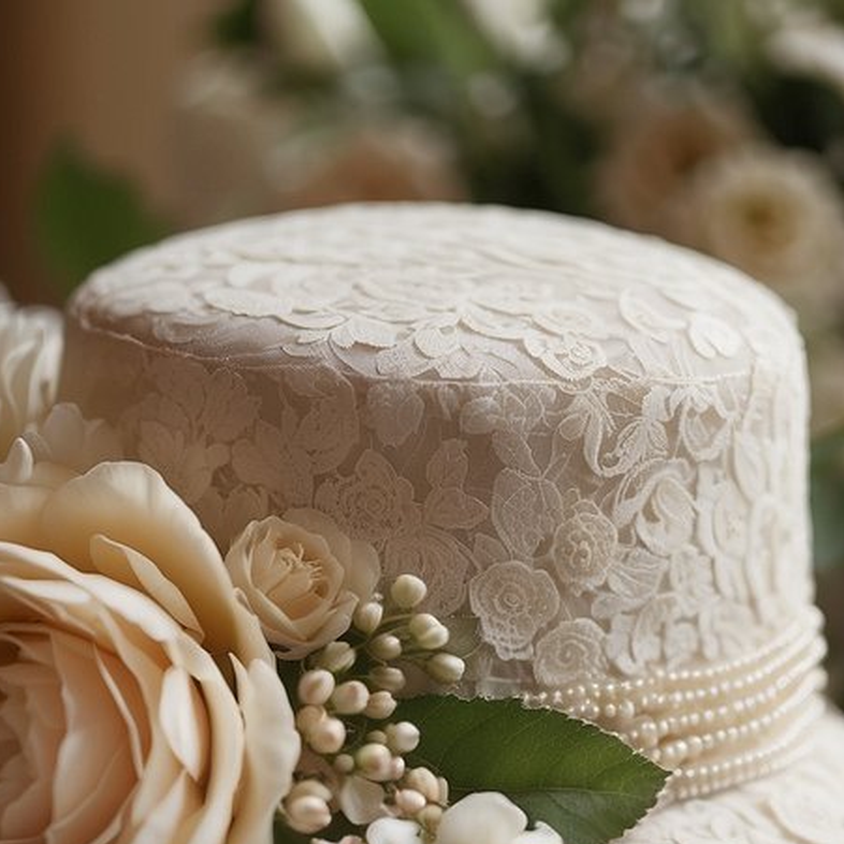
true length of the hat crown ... 19.3 centimetres.
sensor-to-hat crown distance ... 88.9 centimetres.
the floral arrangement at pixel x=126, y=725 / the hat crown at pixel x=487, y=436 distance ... 12.3 centimetres.
